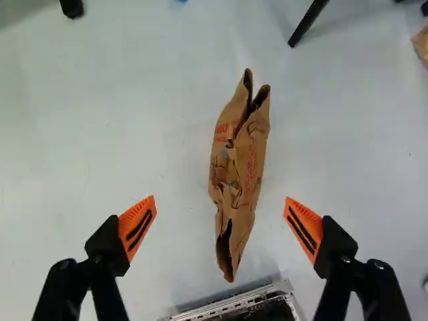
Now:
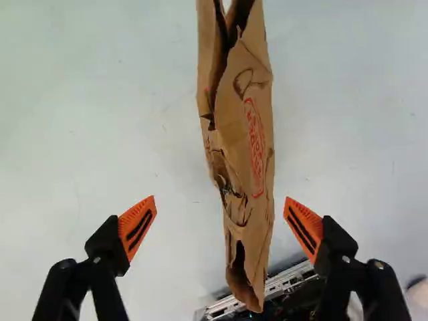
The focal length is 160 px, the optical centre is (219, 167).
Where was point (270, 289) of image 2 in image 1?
[235, 306]
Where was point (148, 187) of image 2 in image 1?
[152, 187]
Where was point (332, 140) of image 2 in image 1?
[303, 181]
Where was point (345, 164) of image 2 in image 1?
[311, 203]
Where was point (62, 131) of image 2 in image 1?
[98, 125]
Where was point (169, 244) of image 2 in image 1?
[153, 244]
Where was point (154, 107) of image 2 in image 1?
[179, 127]
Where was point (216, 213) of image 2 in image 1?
[203, 223]
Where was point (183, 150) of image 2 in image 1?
[191, 164]
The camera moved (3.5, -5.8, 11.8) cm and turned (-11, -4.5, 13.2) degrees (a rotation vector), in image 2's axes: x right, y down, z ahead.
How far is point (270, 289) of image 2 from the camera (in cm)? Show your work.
In image 1: (235, 306)
Lens distortion: small
Without the rotation = (235, 306) rotated by (11, 4.5, -13.2) degrees = (270, 254)
Shift in y = 254 - 289 = -35 px
Pixels from centre = 254 - 167 = 87 px
Depth = (focal length × move down - pixels from centre × move ahead) / shift = (160 × (-5.8) - 87 × 11.8) / (-35) = (-928 - 1026.6) / (-35) = -1954.6 / (-35) = 55.8 cm
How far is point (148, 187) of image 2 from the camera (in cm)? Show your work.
In image 1: (152, 187)
Lens distortion: small
Without the rotation = (152, 187) rotated by (11, 4.5, -13.2) degrees = (170, 169)
Shift in x = 170 - 148 = 22 px
Pixels from centre = 170 - 219 = -49 px
Depth = (focal length × move right - pixels from centre × move ahead) / shift = (160 × 3.5 - (-49) × 11.8) / 22 = (560 - (-578.2)) / 22 = 1138.2 / 22 = 51.7 cm
